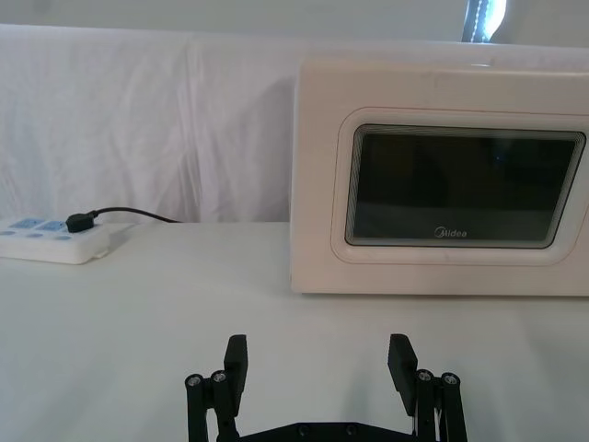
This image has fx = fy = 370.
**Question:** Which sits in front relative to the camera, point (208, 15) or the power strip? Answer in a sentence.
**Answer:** The closer one is the power strip.

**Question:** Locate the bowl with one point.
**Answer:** I can't answer that: there isn't a bowl in the photo.

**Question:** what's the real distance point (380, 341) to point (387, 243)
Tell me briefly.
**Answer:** ~10.0 cm

